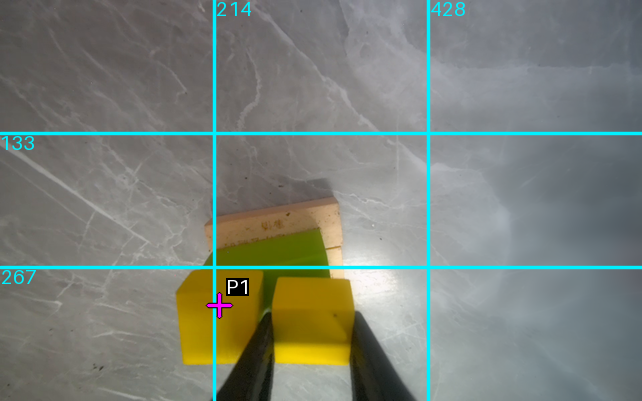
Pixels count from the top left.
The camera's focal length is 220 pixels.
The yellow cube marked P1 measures 31 mm across.
